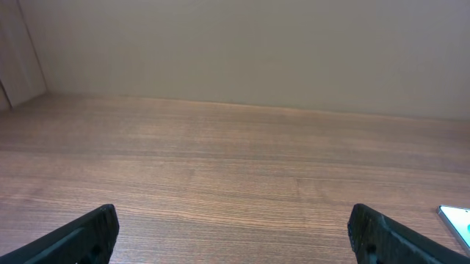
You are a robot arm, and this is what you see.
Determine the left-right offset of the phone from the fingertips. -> right 304mm
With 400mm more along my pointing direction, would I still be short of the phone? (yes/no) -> no
